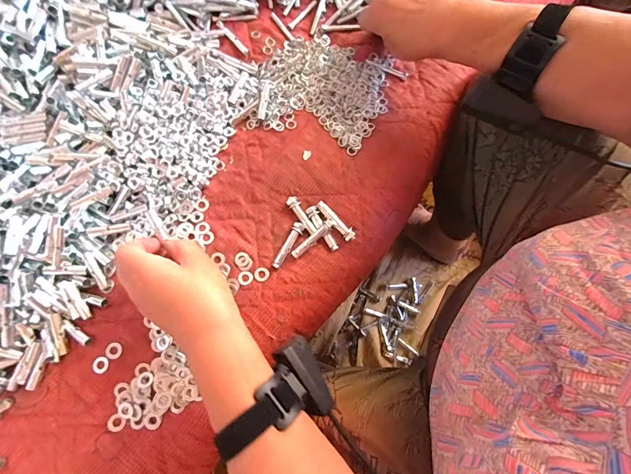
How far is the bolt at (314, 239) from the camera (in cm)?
38.1
